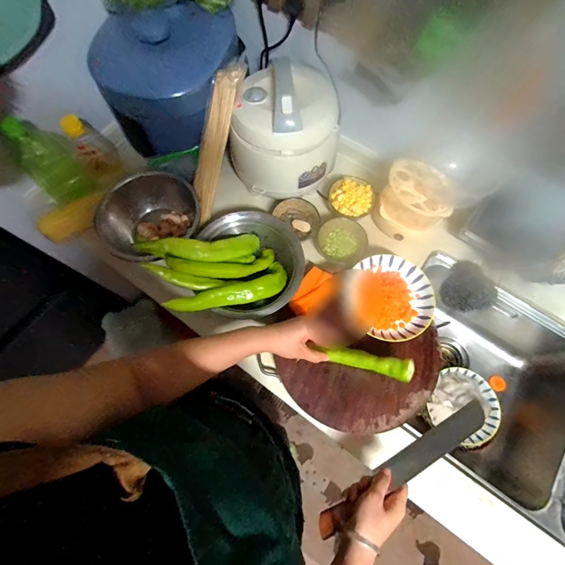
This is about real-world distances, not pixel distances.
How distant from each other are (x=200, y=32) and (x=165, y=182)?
0.992ft

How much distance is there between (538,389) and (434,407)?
24.4cm

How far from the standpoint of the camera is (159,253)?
0.547 m

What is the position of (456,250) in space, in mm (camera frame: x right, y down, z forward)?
(388, -71, 677)

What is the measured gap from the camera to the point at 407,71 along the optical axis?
556mm

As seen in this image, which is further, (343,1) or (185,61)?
(185,61)

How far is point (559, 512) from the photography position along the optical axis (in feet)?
1.808

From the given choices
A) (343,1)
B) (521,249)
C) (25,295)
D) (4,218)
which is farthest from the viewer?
(25,295)

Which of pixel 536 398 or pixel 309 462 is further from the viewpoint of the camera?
pixel 309 462

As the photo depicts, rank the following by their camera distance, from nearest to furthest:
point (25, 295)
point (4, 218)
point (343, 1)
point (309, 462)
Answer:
point (343, 1) → point (4, 218) → point (25, 295) → point (309, 462)

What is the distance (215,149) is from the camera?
2.053ft

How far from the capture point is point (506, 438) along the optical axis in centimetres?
73.0

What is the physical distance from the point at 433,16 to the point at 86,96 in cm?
88.6

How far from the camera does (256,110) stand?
1.879 ft

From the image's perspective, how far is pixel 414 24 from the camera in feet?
1.647

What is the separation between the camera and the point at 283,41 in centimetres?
63.5

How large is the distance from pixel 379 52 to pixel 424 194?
0.269 metres

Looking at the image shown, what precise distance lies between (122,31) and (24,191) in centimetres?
42.8

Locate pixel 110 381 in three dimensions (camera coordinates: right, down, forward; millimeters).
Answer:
(-206, 119, 364)

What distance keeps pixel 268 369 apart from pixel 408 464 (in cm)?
28.9

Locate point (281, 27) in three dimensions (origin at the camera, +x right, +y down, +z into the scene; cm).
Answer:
(-0.2, -51.9, 61.9)

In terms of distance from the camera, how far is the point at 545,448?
0.634m

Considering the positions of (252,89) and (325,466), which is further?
(325,466)
